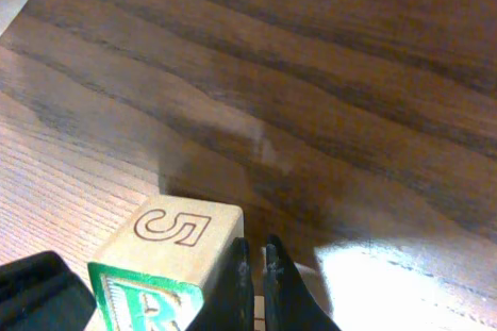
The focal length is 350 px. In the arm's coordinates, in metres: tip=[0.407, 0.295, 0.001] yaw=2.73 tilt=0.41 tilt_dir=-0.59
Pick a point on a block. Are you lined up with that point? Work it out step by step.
Block: at (154, 271)
Spot straight below the gripper: (256, 248)
Error right in the image ≈ -0.012 m
Error up in the image ≈ 0.010 m, ignoring height (the point only appears below the landing spot because of the viewpoint)
Image right, in the arm's axes = (cos(yaw), sin(yaw)) = (cos(2.73), sin(2.73)) = (-0.916, 0.400)
Image up, in the arm's axes = (-sin(yaw), cos(yaw)) = (-0.400, -0.916)
Move = error right × image right + error up × image up = -0.012 × (-0.916, 0.400) + 0.010 × (-0.400, -0.916) = (0.007, -0.014) m
Target = tip + move = (0.407, 0.295) + (0.007, -0.014) = (0.414, 0.281) m
Distance to move = √(0.007² + (-0.014)²) = 0.016 m
Lined up (within 0.02 m)? 0.016 < 0.02, so yes
